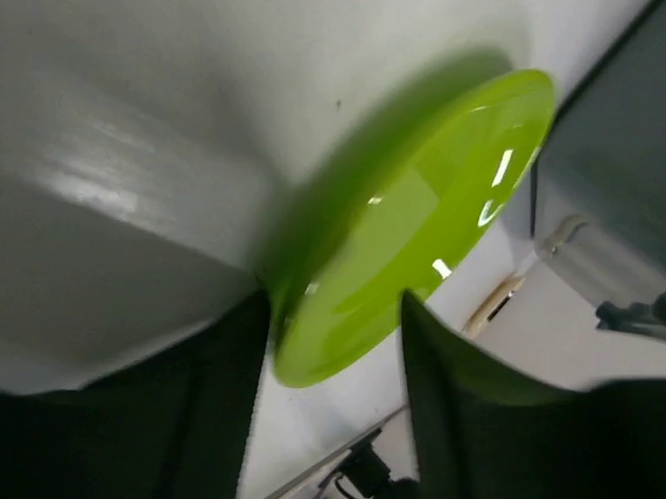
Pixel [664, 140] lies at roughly 22.5 centimeters from the camera.
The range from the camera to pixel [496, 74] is 15.7 centimeters.
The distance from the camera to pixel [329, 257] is 13.2 centimeters.
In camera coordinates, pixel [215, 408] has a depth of 9.1 centimeters.
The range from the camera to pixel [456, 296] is 45.3 centimeters.
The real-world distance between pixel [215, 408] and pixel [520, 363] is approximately 99.0 centimeters.
